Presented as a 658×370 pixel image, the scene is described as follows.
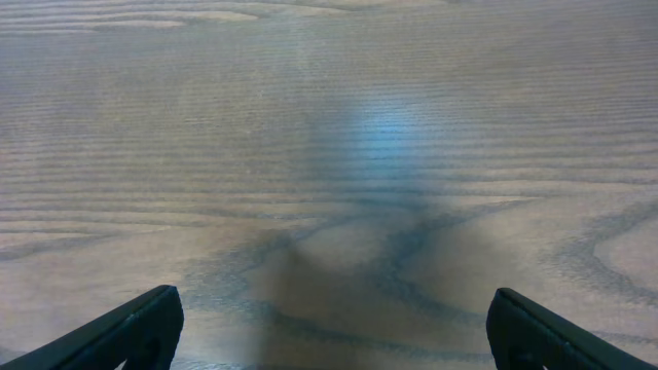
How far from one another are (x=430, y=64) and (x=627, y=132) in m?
0.136

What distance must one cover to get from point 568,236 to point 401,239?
9.5cm

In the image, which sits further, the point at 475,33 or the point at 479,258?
the point at 475,33

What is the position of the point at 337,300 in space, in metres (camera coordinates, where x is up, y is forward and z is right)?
(-0.061, 0.178, 0.003)

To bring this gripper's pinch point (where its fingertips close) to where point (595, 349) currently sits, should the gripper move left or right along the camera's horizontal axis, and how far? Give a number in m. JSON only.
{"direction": "right", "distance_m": 0.049}

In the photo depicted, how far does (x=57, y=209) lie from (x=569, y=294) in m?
0.303

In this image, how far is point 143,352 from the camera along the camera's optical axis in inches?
3.19

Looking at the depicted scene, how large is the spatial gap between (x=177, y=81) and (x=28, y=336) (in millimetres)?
181

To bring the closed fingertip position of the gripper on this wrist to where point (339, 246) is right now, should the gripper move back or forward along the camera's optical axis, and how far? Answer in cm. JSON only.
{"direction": "forward", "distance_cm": 9.6}

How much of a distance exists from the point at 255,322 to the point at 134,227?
95 mm

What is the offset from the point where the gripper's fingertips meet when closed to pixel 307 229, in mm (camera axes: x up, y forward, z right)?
(8, 101, -13)

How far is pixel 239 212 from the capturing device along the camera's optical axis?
0.202 meters

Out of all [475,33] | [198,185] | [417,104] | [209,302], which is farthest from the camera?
[475,33]

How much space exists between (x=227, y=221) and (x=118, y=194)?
75mm

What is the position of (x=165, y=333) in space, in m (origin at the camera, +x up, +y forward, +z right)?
(-0.039, 0.088, -0.044)

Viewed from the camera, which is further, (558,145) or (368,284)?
(558,145)

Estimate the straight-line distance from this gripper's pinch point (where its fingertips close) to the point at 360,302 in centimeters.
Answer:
8.8

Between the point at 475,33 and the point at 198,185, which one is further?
the point at 475,33

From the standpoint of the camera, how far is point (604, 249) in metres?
0.184

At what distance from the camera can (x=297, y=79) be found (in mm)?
246

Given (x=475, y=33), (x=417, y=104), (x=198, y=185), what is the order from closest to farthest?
(x=198, y=185) → (x=417, y=104) → (x=475, y=33)

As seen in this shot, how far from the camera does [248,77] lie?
24.8cm

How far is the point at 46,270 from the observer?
191 mm

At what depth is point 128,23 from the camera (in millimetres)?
281

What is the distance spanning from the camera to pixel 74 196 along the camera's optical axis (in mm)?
211

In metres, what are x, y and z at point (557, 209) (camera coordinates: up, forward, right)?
(-0.014, 0.195, 0.134)

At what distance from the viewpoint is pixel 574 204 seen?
196 millimetres
